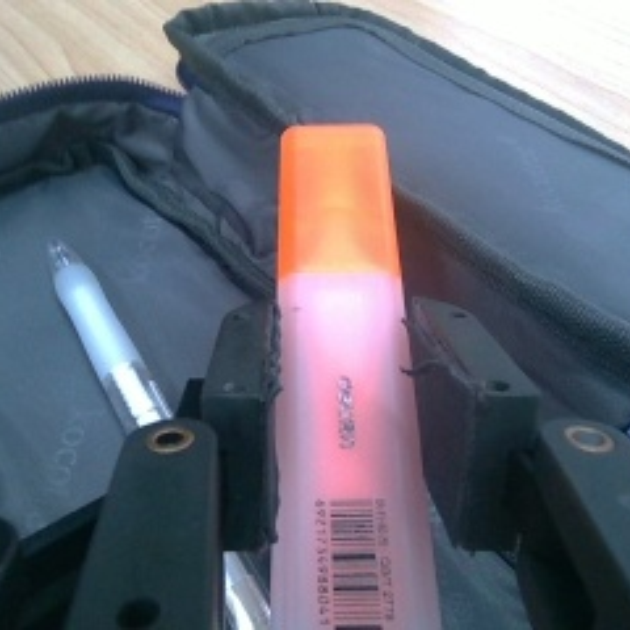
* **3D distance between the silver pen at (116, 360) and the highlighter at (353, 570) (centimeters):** 9.5
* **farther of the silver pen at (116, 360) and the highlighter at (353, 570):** silver pen
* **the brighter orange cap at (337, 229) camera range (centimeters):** 9.4
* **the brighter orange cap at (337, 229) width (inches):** 0.7
